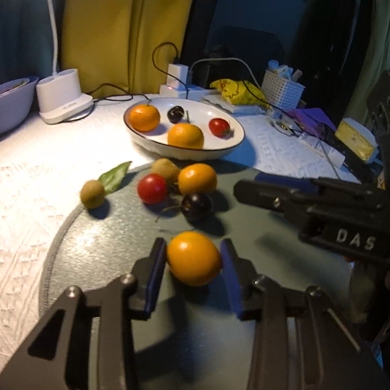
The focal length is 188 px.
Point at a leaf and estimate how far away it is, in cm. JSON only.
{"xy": [114, 180], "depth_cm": 17.2}
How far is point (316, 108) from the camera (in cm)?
46.5
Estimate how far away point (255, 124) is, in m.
0.367
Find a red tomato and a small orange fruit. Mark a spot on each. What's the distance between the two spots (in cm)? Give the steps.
Red tomato: at (152, 188), depth ≈ 15.3 cm
Small orange fruit: at (193, 260), depth ≈ 10.3 cm
Difference in the image plane ≈ 5.5 cm
Depth difference = 15.3 − 10.3 = 5.0 cm
Distance = √(difference in the image plane² + depth difference²) = √(5.5² + 5.0²) = 7.4 cm
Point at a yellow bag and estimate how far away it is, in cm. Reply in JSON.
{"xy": [234, 92], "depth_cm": 36.2}
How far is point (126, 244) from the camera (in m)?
0.137
